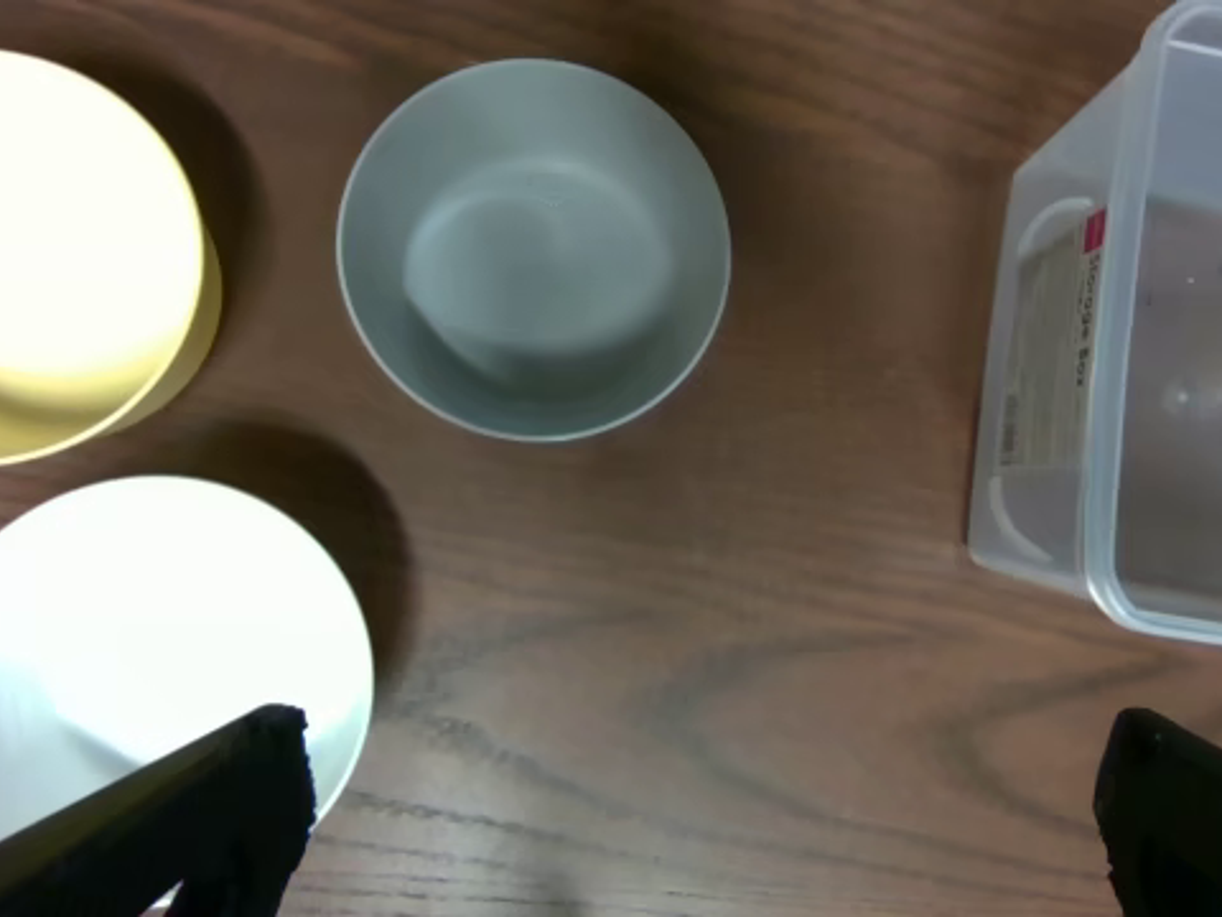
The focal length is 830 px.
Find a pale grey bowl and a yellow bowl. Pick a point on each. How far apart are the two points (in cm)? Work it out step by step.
Pale grey bowl: at (538, 243), depth ≈ 29.9 cm
Yellow bowl: at (44, 263), depth ≈ 27.3 cm
Gap across the image ≈ 16.1 cm
Depth gap = 29.9 − 27.3 = 2.6 cm
Straight-line distance = √(gap across the image² + depth gap²) = √(16.1² + 2.6²) = 16.3 cm
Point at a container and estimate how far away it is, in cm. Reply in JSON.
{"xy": [1210, 487], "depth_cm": 33.6}
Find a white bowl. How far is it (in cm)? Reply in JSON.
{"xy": [146, 612], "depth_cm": 27.1}
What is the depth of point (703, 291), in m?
0.28
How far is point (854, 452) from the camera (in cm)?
31.5
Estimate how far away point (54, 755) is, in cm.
25.7
